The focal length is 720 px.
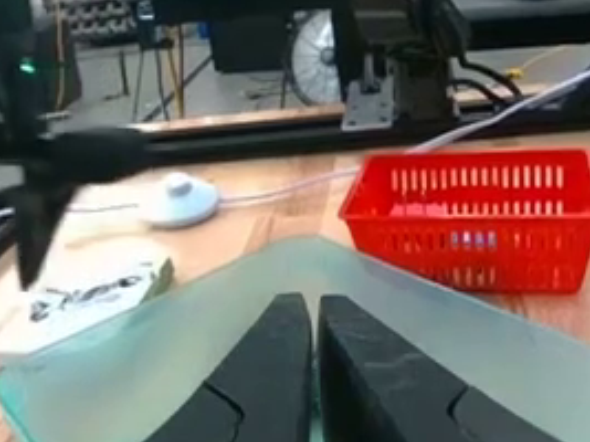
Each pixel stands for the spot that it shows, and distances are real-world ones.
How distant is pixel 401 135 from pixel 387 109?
50mm

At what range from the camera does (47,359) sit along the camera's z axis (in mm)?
427

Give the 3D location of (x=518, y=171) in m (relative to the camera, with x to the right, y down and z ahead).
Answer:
(0.157, -0.036, 0.519)

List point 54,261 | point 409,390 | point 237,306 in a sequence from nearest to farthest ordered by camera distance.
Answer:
point 409,390
point 237,306
point 54,261

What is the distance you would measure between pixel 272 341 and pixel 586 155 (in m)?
0.452

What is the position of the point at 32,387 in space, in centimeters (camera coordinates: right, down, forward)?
(-15.2, 9.6, 40.6)

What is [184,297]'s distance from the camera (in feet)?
1.569

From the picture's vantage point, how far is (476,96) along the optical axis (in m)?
0.766

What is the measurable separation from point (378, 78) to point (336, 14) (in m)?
0.336

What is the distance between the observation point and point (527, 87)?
77.7 centimetres

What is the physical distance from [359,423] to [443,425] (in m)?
0.014

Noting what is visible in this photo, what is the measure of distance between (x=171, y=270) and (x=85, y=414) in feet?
0.524

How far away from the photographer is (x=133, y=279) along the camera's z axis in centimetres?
49.3

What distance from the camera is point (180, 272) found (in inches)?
20.87

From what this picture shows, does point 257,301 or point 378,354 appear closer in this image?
point 378,354

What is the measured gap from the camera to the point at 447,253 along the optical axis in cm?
44.7

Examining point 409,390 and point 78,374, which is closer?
point 409,390

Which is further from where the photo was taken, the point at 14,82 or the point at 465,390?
the point at 14,82

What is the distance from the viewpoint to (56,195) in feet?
1.342

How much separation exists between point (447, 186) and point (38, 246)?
29.1 centimetres

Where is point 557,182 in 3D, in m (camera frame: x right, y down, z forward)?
(0.182, -0.027, 0.510)

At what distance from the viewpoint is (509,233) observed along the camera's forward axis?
430mm

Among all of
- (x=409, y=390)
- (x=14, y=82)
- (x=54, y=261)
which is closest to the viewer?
(x=409, y=390)
